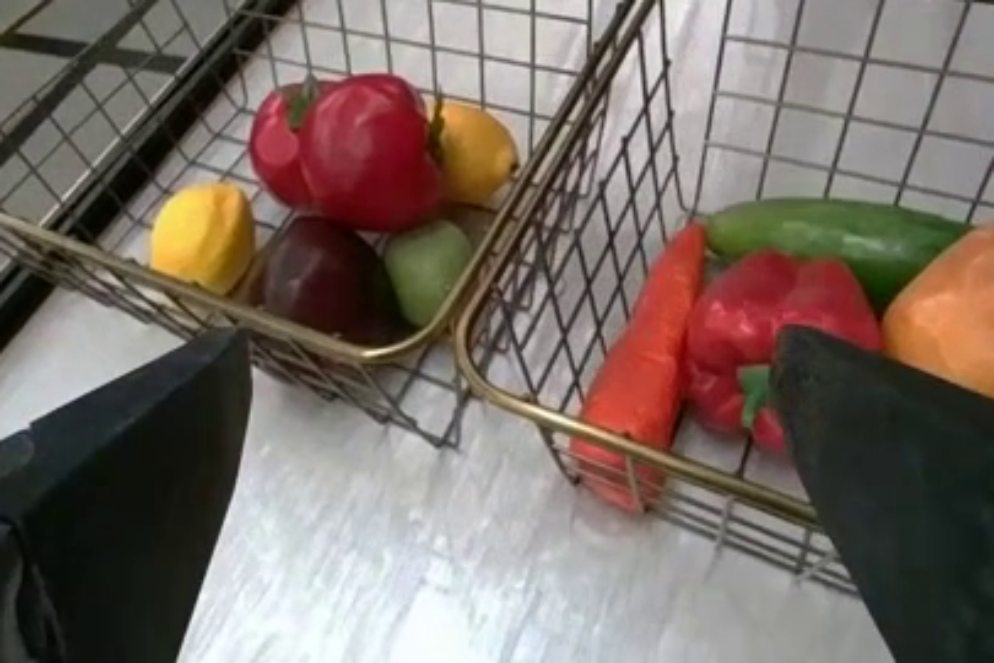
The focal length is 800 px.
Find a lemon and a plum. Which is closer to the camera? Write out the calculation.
Lemon: pixel (207, 239), depth ≈ 38.3 cm
Plum: pixel (312, 271), depth ≈ 34.4 cm
Compare the depths: 34.4 < 38.3
Answer: plum
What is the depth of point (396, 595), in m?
0.313
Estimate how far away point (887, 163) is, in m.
0.413
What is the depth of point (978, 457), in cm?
7.0
